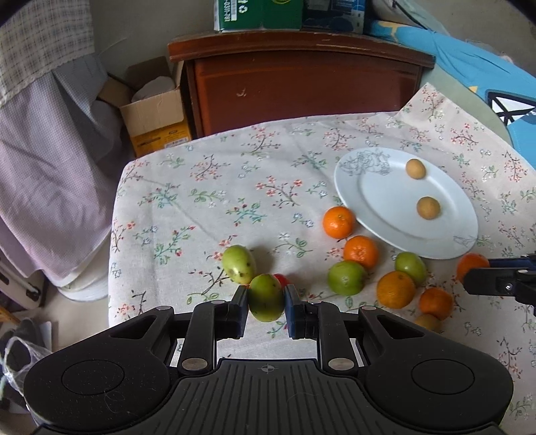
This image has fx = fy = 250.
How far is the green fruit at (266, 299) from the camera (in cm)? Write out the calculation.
Real size ≈ 2.9 cm
Endpoints: (264, 274), (268, 322)
Size in the image = sqrt((268 - 264)^2 + (322 - 274)^2) = 48 px
Distance = focal length * real size / size in the image = 250 * 2.9 / 48 = 15.1 cm
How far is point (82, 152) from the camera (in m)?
0.333
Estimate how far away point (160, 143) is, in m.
0.477
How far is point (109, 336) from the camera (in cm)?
6.7
